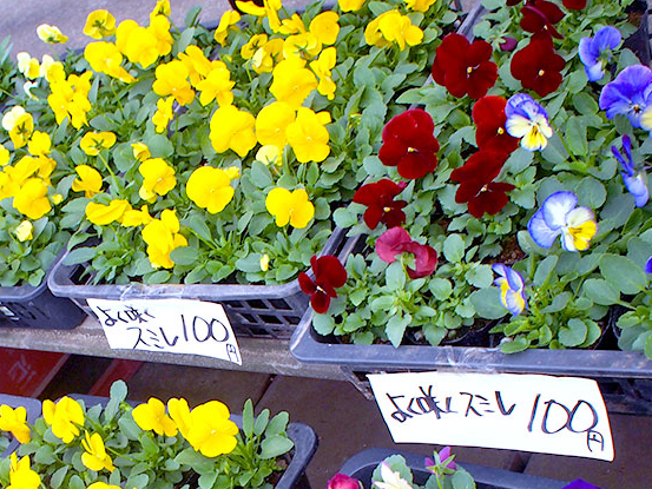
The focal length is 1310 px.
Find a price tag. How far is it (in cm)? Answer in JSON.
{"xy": [495, 412], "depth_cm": 98.8}
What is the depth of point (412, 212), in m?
1.107
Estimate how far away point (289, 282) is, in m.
1.113
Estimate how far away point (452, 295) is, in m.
1.018
